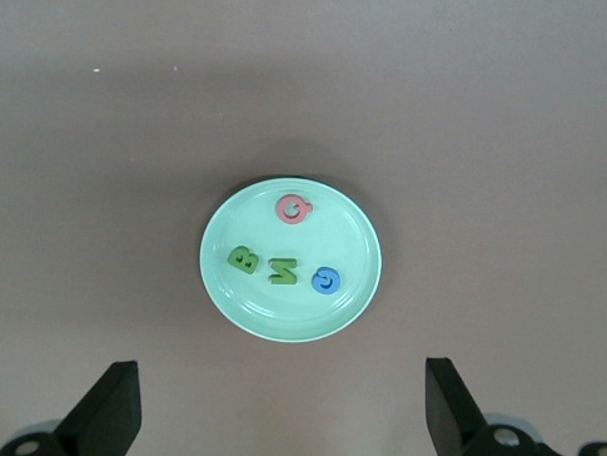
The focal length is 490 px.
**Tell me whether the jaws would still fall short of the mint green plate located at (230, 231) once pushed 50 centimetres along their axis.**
No.

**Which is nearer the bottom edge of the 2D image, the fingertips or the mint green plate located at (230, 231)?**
The fingertips.

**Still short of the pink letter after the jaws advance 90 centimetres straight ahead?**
No.

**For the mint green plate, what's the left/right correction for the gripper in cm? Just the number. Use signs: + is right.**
-7.8

